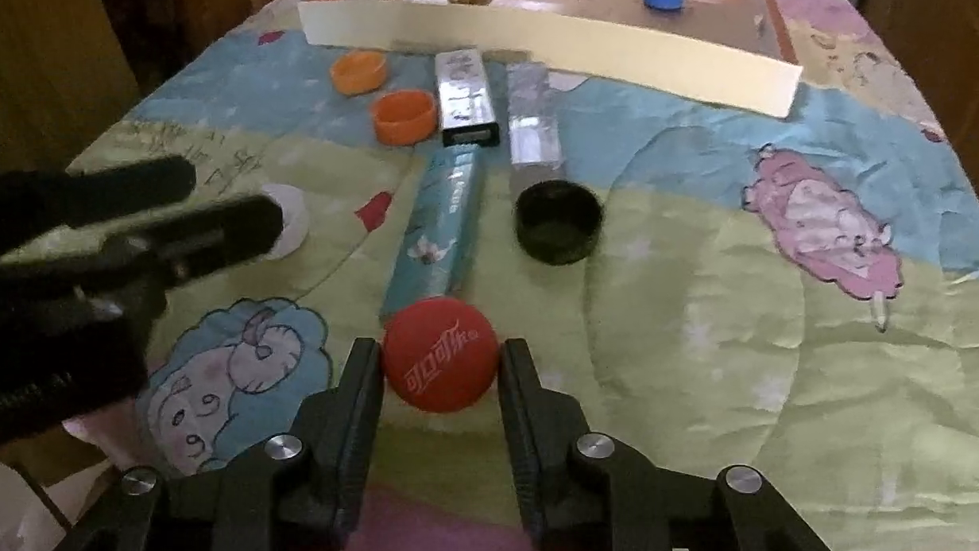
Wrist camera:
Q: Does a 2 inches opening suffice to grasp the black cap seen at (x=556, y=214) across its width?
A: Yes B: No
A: A
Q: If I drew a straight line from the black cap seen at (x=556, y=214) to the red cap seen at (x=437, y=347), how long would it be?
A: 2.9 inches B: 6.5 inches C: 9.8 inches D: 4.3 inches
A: A
